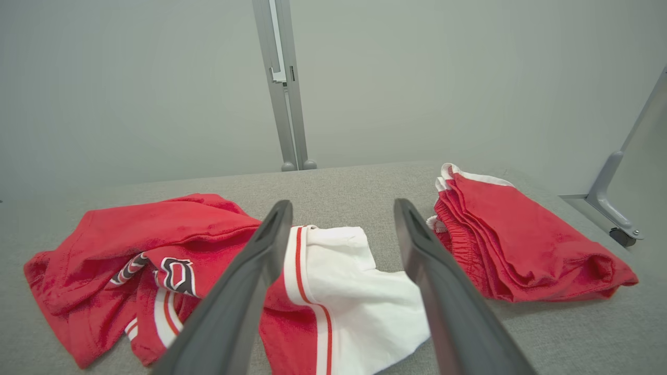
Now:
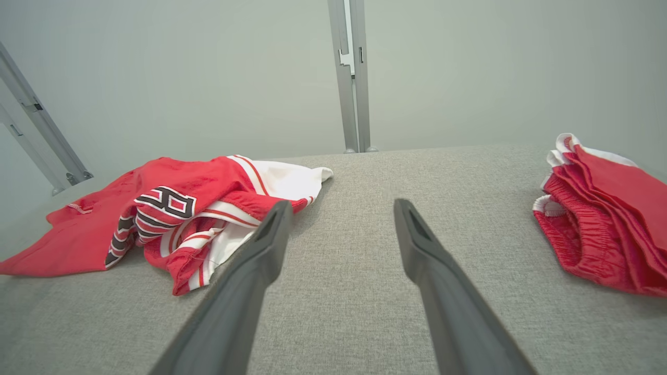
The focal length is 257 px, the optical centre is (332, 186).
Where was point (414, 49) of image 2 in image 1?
[342, 69]
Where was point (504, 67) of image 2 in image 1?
[422, 88]
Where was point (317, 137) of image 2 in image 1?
[253, 151]
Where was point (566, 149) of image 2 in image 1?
[448, 176]
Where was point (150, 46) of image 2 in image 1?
[63, 57]
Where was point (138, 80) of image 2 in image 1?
[50, 94]
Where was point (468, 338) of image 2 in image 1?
on the gripper
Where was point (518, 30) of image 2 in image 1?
[432, 56]
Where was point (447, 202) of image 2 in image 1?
[358, 223]
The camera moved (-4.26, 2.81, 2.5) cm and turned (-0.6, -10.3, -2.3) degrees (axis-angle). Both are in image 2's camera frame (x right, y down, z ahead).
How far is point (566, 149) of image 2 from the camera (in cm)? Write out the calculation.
Match in image 1: (448, 176)
Lens distortion: too large to triangulate
Depth by eye: about 24.2 cm
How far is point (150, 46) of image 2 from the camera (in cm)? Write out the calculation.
Match in image 1: (63, 57)
Lens distortion: too large to triangulate
Depth by eye: about 66.0 cm
